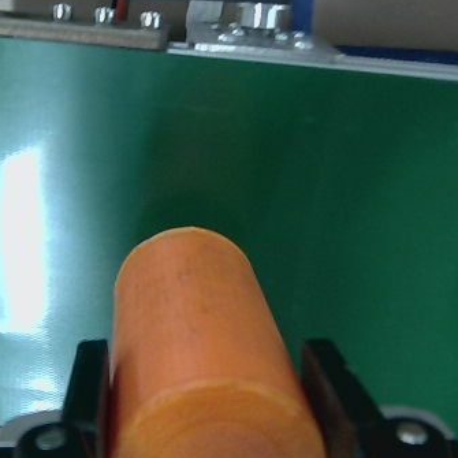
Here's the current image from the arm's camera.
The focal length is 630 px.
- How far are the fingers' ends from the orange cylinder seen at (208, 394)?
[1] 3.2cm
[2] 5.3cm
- [1]
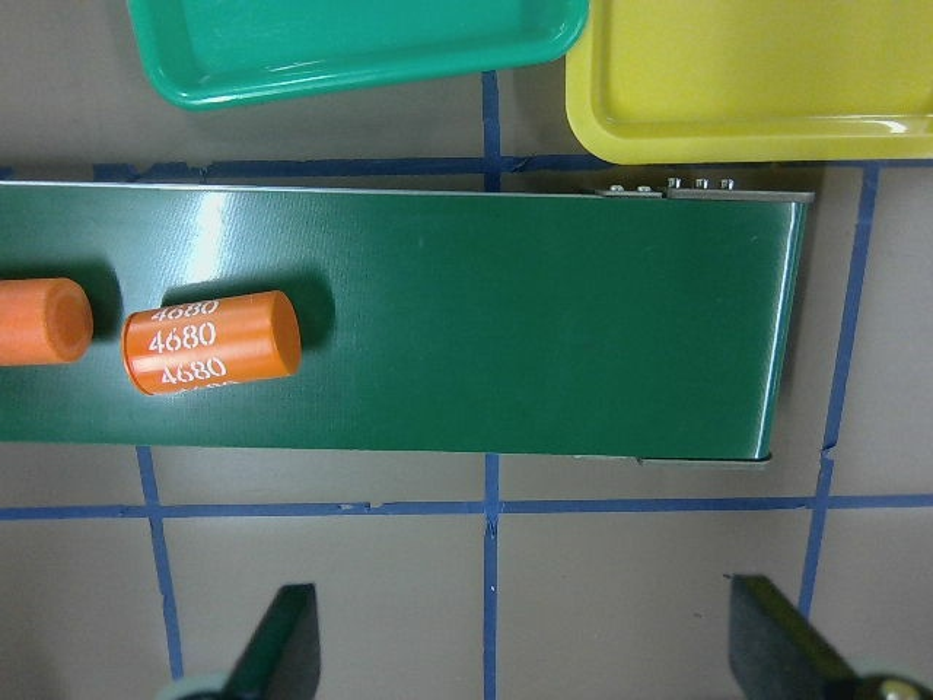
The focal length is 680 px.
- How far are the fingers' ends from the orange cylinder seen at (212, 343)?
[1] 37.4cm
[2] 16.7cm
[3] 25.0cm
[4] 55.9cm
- [3]
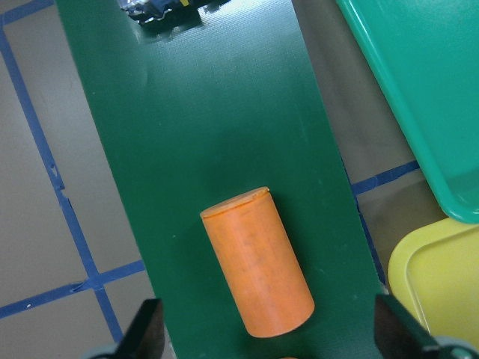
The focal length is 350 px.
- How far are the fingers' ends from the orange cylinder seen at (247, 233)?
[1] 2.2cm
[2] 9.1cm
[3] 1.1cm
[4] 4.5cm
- [4]
